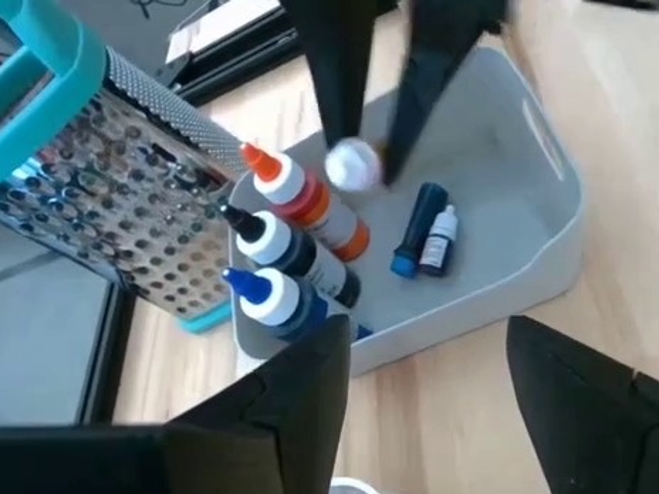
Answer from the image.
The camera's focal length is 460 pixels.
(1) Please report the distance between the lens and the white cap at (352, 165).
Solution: Approximately 6.1 inches.
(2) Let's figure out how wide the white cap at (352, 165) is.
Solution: Approximately 0.8 inches.
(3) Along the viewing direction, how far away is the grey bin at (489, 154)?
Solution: Approximately 12.2 inches.
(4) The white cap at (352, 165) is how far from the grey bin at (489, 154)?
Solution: Approximately 7.0 inches.
